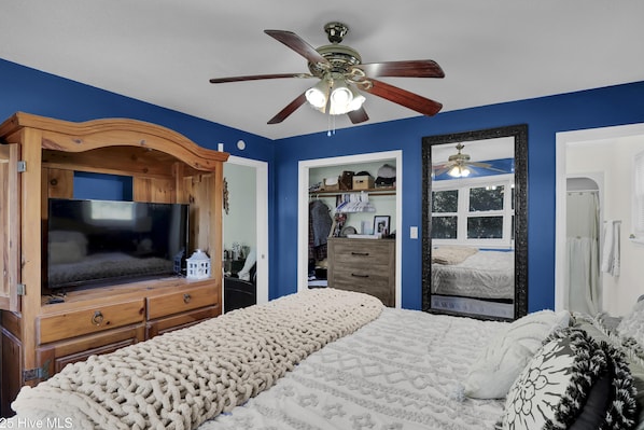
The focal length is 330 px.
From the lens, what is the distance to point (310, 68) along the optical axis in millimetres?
1849

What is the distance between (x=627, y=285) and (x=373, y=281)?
263 cm

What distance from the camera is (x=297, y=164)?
167 inches

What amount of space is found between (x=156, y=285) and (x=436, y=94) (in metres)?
2.77

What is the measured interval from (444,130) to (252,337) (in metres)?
2.74

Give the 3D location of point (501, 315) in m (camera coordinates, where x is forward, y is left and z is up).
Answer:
(3.07, -1.64, -0.92)

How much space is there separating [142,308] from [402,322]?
1788mm

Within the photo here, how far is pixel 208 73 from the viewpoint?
7.91 feet

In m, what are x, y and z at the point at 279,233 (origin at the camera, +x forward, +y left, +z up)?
(4.41, 0.56, -0.24)

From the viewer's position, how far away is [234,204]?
5551mm

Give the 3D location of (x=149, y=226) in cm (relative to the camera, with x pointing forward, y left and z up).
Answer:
(274, 143, -10)

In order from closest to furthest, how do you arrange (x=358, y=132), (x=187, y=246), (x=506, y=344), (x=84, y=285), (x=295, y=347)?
(x=506, y=344) → (x=295, y=347) → (x=84, y=285) → (x=187, y=246) → (x=358, y=132)

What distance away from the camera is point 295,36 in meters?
1.39

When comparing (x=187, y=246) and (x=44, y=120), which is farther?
(x=187, y=246)

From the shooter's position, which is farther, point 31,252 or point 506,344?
point 31,252

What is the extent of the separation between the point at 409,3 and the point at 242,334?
1.79 m

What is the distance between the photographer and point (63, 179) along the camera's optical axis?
8.16 feet

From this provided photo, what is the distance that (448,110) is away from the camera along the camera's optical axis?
128 inches

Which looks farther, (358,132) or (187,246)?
(358,132)

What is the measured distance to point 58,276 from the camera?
221 centimetres

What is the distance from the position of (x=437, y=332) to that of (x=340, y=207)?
336 cm

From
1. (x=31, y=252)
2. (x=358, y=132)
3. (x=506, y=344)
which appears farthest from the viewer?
(x=358, y=132)

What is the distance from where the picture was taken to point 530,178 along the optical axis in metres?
2.95
